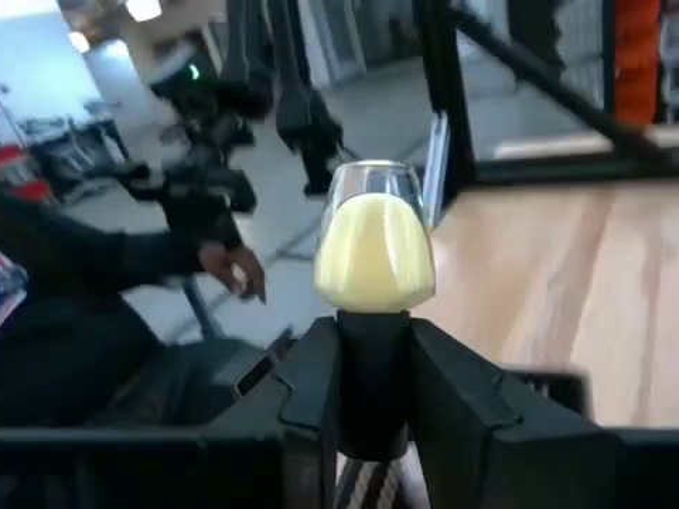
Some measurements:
> Were the wrist camera rolled upside down about its lens axis, would the dark sleeve at [120, 260] show up to the right or left of the pale yellow bottle at [372, 259]?
right
> From which side should air be blown at the dark sleeve at [120, 260] to move it away from the photo's middle, right or left?
right
> If the pale yellow bottle at [372, 259] were perfectly sharp in this shot, would any blur on the dark sleeve at [120, 260] come from it being in front of the focus or behind the focus?
behind the focus
